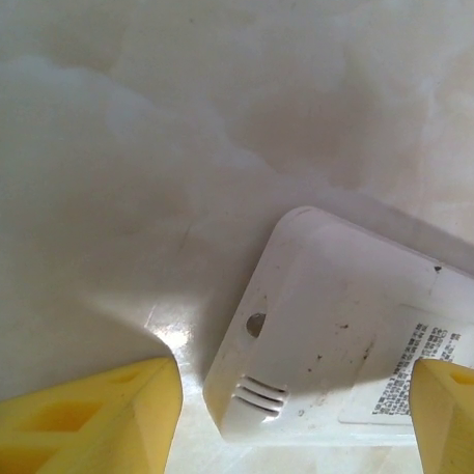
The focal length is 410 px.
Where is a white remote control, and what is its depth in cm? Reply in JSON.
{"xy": [351, 318], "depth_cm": 8.8}
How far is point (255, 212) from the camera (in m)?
0.09
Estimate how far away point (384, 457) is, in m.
0.14
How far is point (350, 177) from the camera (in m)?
0.10
